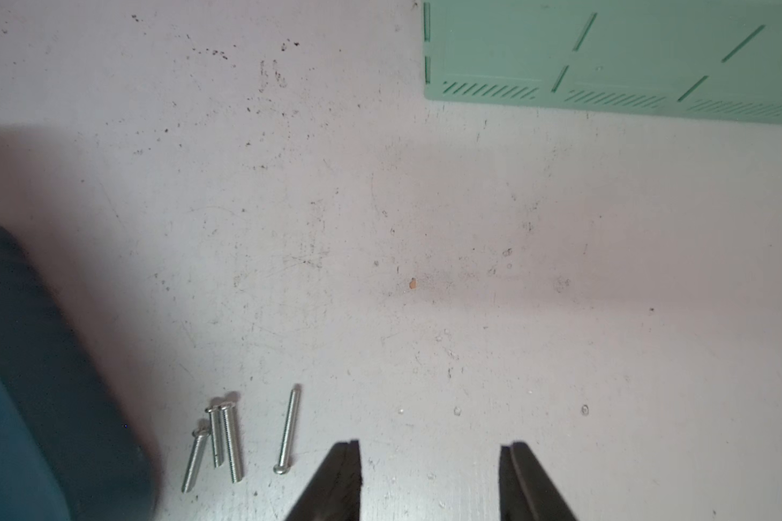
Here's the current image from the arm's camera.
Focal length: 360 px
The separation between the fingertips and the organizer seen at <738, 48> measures 237 mm.
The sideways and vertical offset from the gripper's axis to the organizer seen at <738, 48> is 155 mm right and 96 mm up.
